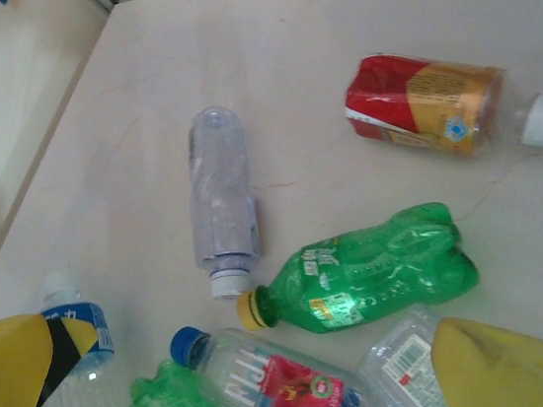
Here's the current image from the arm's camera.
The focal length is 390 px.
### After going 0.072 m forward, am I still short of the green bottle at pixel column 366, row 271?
yes

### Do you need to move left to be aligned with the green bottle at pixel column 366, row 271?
no

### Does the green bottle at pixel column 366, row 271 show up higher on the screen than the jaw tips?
yes

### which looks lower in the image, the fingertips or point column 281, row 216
the fingertips

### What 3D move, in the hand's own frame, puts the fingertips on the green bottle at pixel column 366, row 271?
right: 0.077 m, then down: 0.073 m, then forward: 0.121 m

